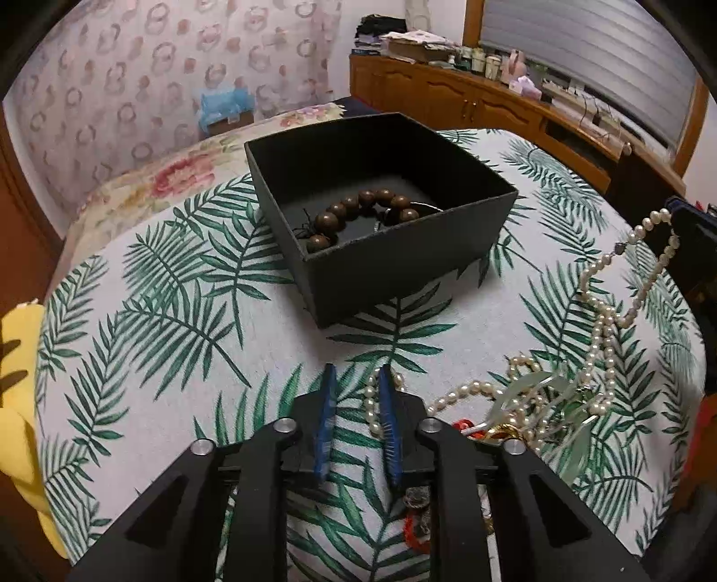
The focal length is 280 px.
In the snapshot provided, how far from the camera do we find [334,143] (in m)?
0.183

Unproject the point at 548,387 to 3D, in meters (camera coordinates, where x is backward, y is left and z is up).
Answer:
(-0.116, -0.101, -0.044)

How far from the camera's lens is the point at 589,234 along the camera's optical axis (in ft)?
0.670

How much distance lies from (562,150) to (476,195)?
3.833 feet

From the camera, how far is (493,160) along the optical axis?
264mm

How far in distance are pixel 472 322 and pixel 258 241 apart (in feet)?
0.486

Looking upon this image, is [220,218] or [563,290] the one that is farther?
[220,218]

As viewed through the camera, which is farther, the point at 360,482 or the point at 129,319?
the point at 129,319

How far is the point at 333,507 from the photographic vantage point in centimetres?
9.6

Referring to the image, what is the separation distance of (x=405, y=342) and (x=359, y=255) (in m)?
0.057

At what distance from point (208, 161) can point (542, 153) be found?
1032mm

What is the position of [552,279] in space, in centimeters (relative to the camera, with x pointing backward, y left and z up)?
(-16.8, -14.5, 1.9)

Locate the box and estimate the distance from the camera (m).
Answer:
[403,255], 0.124 m

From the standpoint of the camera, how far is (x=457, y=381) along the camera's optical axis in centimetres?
12.9

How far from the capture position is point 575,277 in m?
0.171

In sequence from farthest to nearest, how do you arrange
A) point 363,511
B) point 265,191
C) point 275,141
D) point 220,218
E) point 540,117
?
point 540,117 > point 220,218 > point 275,141 > point 265,191 > point 363,511

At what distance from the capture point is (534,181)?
0.246 metres

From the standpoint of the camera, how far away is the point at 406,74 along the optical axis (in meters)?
1.222
